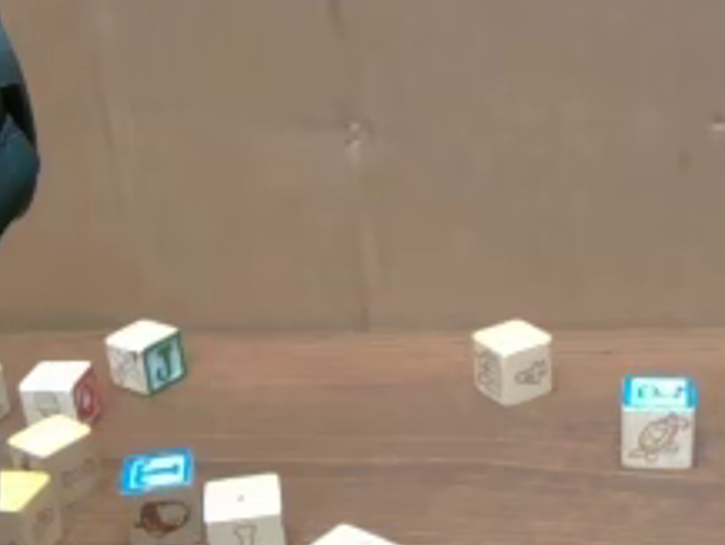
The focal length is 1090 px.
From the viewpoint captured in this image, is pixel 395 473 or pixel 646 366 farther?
pixel 646 366

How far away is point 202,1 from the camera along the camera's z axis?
609 mm

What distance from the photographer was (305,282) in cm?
65.8

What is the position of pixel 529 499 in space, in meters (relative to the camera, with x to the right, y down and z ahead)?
(0.071, 0.098, 0.465)

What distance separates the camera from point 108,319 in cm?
70.1

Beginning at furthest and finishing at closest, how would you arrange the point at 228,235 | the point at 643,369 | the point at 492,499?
1. the point at 228,235
2. the point at 643,369
3. the point at 492,499

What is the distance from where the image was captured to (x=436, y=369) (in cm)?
59.7

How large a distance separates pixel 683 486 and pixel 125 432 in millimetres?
276

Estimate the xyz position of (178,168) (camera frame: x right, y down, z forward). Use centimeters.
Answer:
(-11.1, -6.1, 65.0)

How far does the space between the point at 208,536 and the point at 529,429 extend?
0.176 meters

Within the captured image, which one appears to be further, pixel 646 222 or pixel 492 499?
pixel 646 222

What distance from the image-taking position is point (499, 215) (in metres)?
0.616

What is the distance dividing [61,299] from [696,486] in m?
0.423

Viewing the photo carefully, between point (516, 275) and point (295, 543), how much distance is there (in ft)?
0.782

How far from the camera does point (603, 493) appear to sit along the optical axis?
0.466m

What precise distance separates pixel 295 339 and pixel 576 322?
0.536 ft

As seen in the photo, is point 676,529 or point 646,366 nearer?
point 676,529

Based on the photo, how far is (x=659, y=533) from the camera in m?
0.434

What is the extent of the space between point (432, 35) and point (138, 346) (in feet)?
0.750

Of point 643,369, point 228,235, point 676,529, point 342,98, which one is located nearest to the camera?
point 676,529

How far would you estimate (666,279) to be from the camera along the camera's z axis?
609mm

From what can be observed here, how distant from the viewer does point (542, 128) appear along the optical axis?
59.3 cm

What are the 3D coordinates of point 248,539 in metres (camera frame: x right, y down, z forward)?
(-0.045, 0.106, 0.422)
